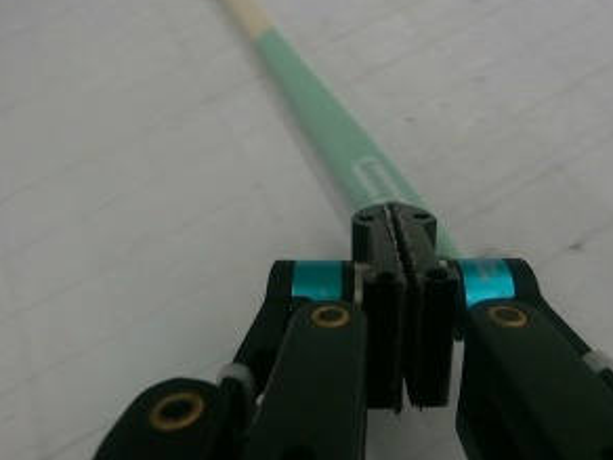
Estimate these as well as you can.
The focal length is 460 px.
Please determine how far apart the spot at pixel (309, 320) and the spot at pixel (173, 311) are. (Unit: cm)
Answer: About 6.2 centimetres
At what distance from the camera does the spot at pixel (70, 248) appear? (Unit: cm)
Answer: About 13.2 centimetres
Compute the depth of the spot at pixel (261, 59) in camera coordinates. (Unit: cm)
Answer: About 15.4 centimetres
How far is the spot at pixel (309, 320) from where the picture was taken? (Unit: cm)
Answer: About 6.7 centimetres
Estimate how far the spot at pixel (122, 5) lies from the spot at pixel (509, 78) in the physical scene. (Unit: cm)
Answer: About 14.8 centimetres
Hey, which is nearer the camera, the spot at pixel (122, 5) or the spot at pixel (189, 290)?
Answer: The spot at pixel (189, 290)
